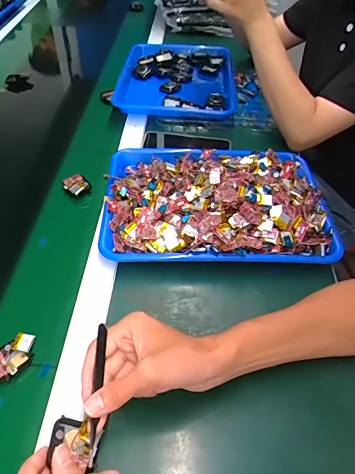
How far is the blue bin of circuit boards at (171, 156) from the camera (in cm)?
56.4
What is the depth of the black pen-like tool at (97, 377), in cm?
34.6
